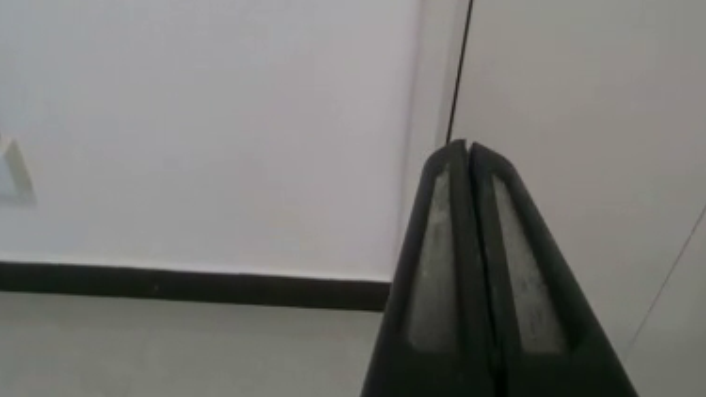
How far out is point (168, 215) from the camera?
785mm

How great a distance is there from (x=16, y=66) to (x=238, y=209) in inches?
10.90

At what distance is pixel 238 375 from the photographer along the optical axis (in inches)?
31.76

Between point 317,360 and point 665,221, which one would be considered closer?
point 665,221

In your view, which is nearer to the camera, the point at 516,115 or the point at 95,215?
the point at 516,115

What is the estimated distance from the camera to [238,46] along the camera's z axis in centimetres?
63.5

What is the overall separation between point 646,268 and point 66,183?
25.37 inches

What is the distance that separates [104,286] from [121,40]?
368 millimetres

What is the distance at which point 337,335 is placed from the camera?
33.36 inches

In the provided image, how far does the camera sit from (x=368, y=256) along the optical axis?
0.821 metres

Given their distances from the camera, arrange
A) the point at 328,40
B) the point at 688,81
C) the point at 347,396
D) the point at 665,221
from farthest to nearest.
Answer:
the point at 347,396 → the point at 328,40 → the point at 665,221 → the point at 688,81

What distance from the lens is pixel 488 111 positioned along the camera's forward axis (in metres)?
0.391

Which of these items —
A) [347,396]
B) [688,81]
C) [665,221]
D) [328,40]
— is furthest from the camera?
[347,396]

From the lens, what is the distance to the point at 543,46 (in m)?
0.359

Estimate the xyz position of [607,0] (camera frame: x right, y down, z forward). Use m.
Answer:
(0.147, -0.115, 0.340)

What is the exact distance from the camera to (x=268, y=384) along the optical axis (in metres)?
0.798

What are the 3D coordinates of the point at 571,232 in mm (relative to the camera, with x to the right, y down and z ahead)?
(170, 26, 465)

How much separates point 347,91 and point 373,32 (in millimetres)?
73

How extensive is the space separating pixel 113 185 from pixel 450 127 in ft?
1.626

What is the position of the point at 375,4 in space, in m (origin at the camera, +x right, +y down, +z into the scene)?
(0.022, -0.190, 0.598)

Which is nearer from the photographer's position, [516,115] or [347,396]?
[516,115]

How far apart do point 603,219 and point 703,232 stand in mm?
87

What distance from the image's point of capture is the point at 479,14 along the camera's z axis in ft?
1.139
